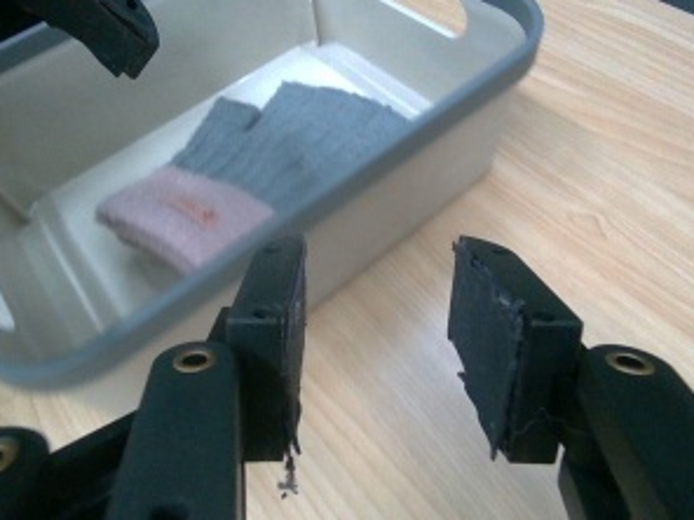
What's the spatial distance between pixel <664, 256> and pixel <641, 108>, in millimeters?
about 106 millimeters
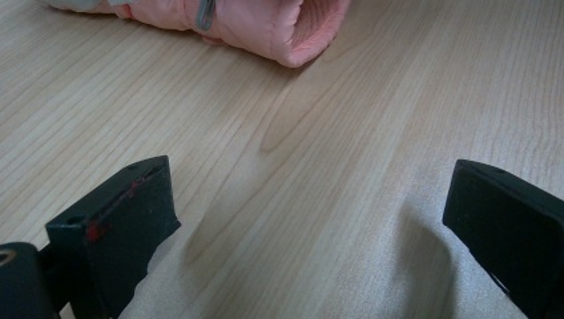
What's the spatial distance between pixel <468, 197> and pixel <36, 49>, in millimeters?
about 218 millimeters
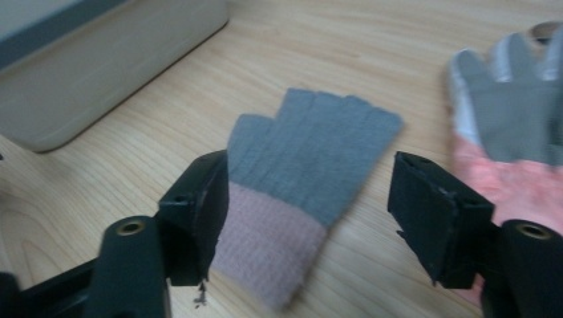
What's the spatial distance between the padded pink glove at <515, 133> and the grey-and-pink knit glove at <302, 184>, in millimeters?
about 119 millimeters
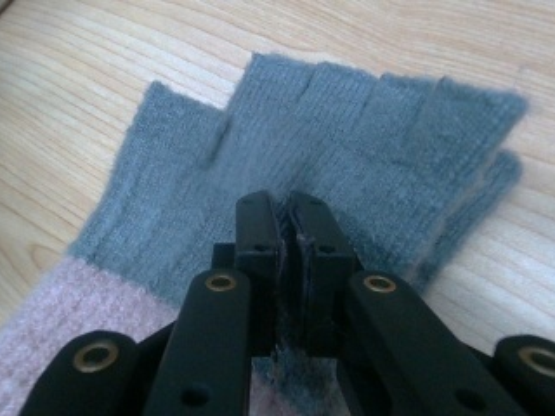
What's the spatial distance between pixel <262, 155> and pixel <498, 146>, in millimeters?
about 74 millimeters
